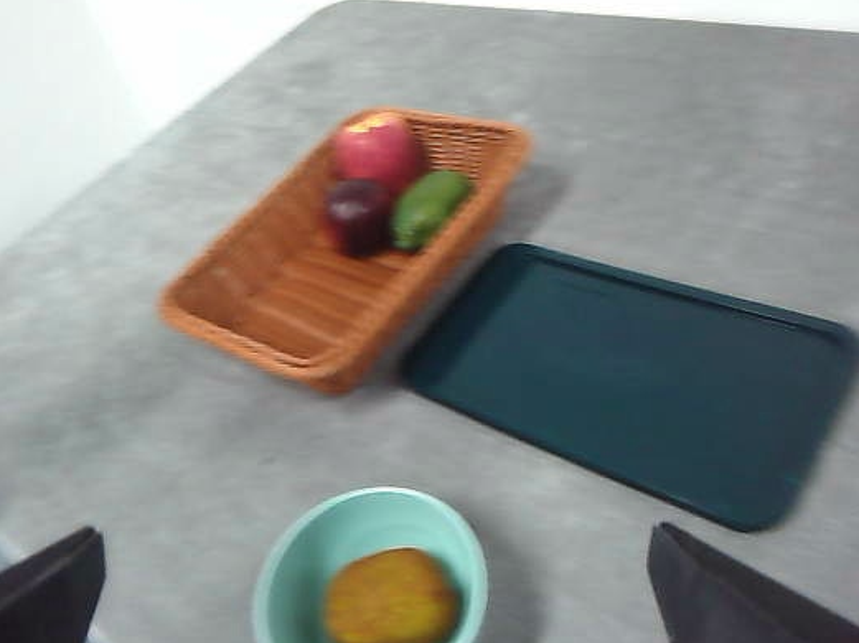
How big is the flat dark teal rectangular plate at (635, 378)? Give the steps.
True span ≈ 26.3 cm
Opposite edges: (460, 291), (822, 442)
Span in pixels = √((822 − 460)² + (442 − 291)²) = 392 px
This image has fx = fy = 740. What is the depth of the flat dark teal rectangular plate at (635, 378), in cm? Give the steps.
Distance = focal length × true span / span in pixels = 740 × 26.3 / 392 = 49.6 cm
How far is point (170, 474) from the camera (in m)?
0.542
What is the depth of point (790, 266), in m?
0.517
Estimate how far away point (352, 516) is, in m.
0.424
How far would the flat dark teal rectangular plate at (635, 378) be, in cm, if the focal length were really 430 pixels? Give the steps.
Distance = focal length × true span / span in pixels = 430 × 26.3 / 392 = 28.8 cm
